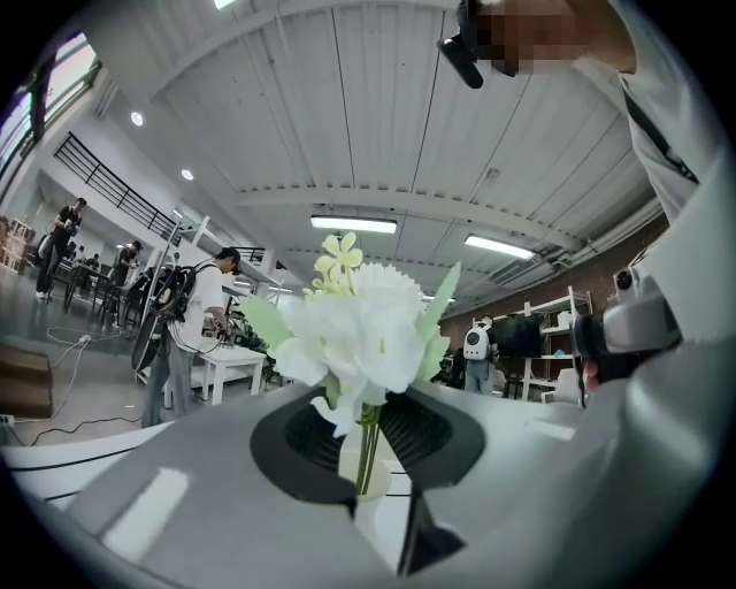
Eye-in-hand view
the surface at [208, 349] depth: 119 cm
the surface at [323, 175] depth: 195 cm
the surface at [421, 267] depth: 396 cm
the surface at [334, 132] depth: 138 cm
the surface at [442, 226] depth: 256 cm
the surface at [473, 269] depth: 369 cm
